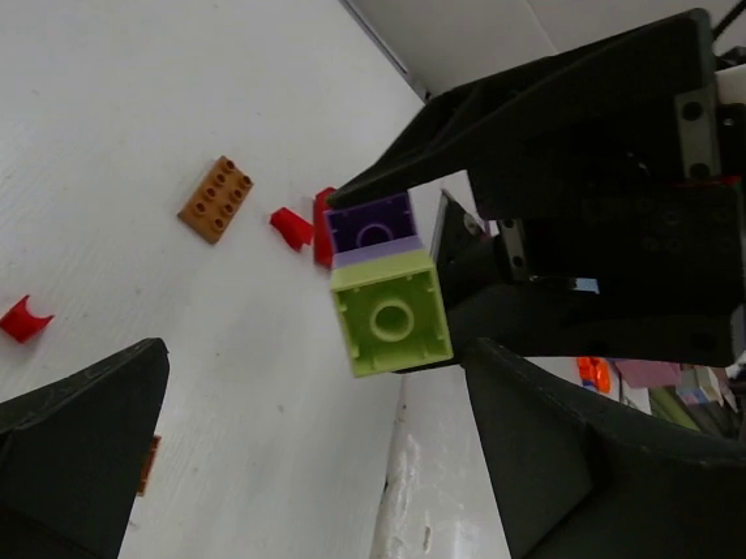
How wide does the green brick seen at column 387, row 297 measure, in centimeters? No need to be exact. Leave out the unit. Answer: 3
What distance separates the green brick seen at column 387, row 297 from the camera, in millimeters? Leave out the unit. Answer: 153
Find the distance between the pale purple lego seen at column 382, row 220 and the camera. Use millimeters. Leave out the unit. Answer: 185
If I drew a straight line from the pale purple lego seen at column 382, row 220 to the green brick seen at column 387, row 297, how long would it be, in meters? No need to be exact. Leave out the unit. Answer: 0.04
